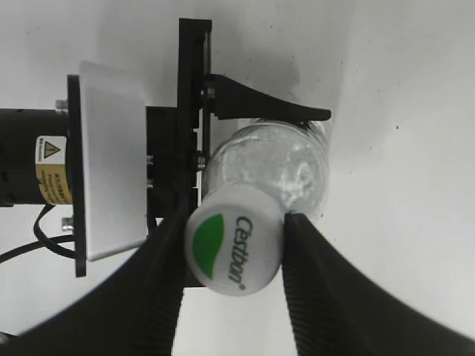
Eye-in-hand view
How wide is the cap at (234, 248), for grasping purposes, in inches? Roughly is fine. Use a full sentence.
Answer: A grasp on the cap at (234, 248) requires a jaw opening of about 1 inch.
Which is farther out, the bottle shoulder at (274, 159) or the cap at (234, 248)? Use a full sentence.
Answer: Of the bottle shoulder at (274, 159) and the cap at (234, 248), the one farther from the camera is the bottle shoulder.
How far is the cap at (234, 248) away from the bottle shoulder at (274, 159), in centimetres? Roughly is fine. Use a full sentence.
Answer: The straight-line distance between the cap at (234, 248) and the bottle shoulder at (274, 159) is 7 centimetres.
